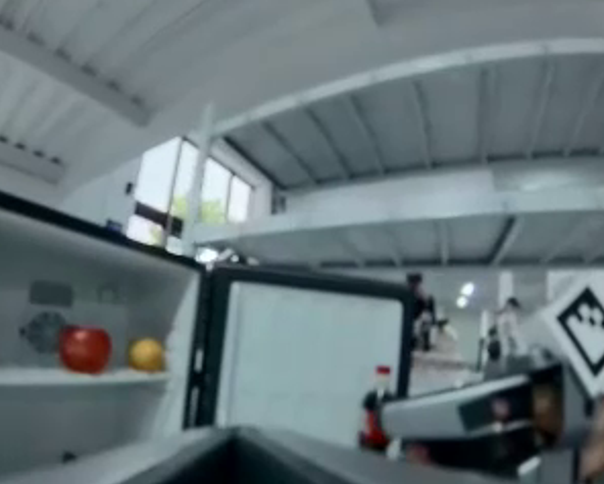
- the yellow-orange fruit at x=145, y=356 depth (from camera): 442 millimeters
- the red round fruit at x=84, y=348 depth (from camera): 345 millimeters
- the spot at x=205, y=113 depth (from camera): 1156 millimeters
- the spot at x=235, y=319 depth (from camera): 517 millimeters
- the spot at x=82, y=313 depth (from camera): 498 millimeters
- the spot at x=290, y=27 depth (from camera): 1749 millimeters
